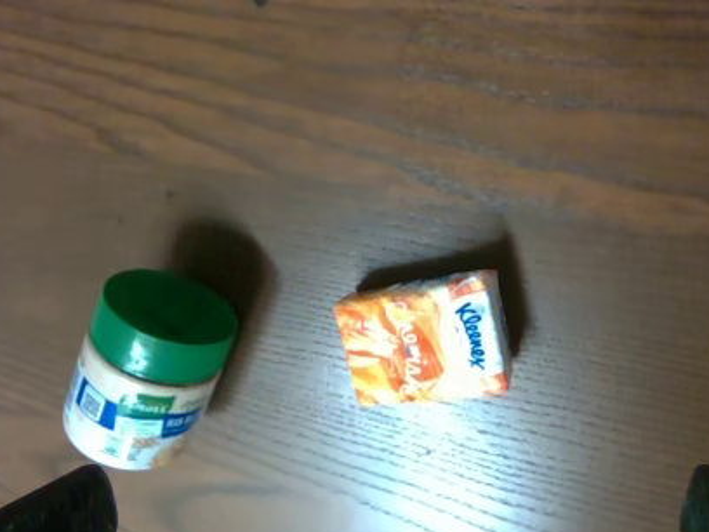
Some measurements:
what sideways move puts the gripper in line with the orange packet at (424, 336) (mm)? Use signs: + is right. +14
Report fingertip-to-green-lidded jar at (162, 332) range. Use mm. 193
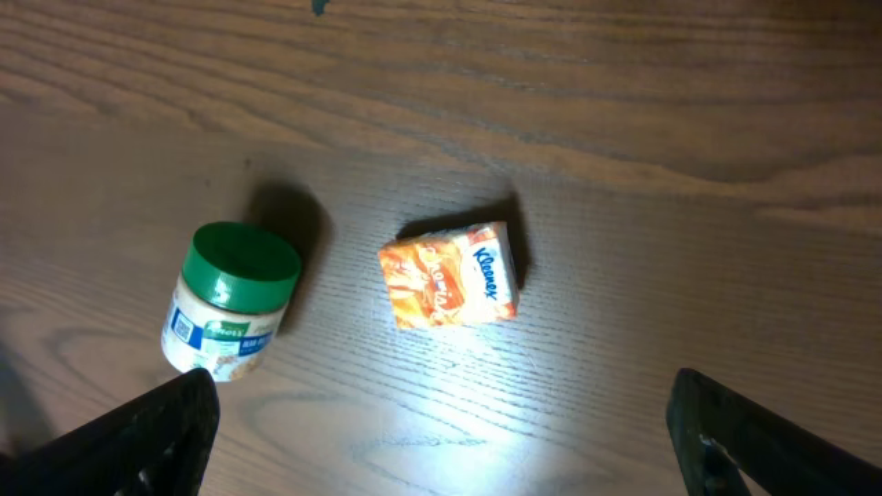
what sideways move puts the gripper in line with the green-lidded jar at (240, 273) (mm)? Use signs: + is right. -113
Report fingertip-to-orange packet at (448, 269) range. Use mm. 153
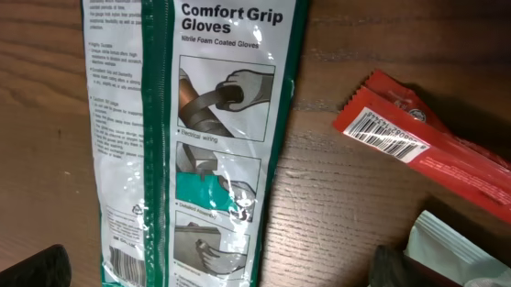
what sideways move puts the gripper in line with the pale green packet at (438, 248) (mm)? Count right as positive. +110
